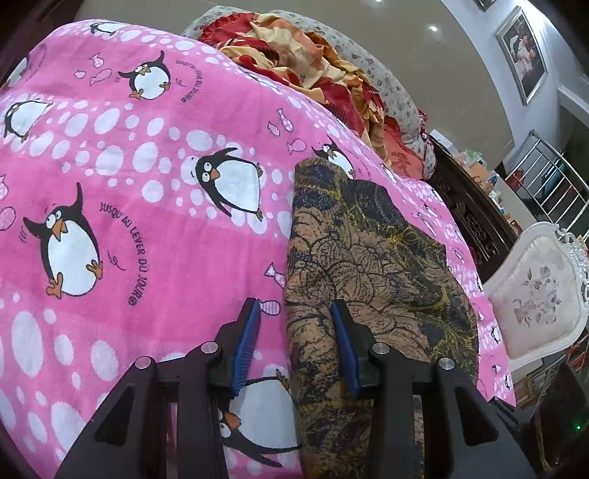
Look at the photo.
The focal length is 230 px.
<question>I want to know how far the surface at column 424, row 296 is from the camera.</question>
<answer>Looks like 15.1 centimeters.</answer>
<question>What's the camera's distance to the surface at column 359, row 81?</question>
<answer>It's 61.9 centimeters away.</answer>
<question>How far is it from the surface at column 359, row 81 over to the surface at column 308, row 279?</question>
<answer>They're about 81.0 centimeters apart.</answer>
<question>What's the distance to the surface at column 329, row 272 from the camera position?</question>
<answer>About 12.7 centimeters from the camera.</answer>
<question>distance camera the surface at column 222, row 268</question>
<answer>The camera is 11.5 centimeters from the surface at column 222, row 268.</answer>
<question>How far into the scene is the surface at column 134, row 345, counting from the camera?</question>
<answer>That's 6.8 centimeters.</answer>
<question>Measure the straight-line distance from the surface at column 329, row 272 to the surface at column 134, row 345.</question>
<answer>I get 10.6 centimeters.</answer>
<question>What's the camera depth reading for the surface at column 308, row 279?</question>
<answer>It's roughly 12.0 centimeters from the lens.</answer>
